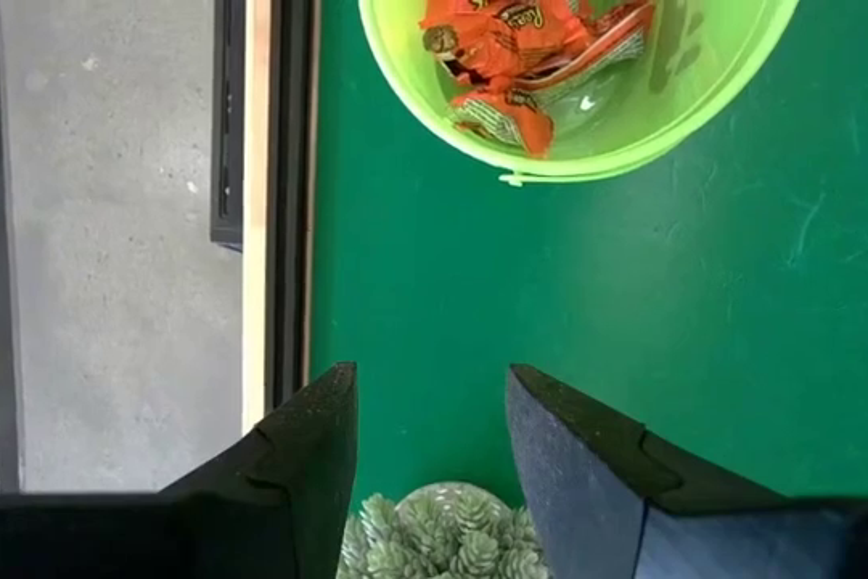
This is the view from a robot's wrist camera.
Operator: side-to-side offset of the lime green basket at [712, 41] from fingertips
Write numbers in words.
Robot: one hundred twenty millimetres to the right
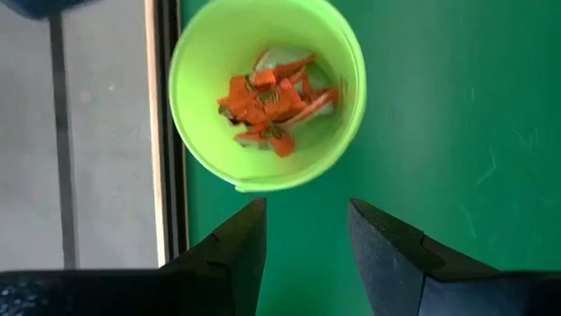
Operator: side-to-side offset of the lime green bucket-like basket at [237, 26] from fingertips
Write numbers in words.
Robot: forty-nine millimetres to the left
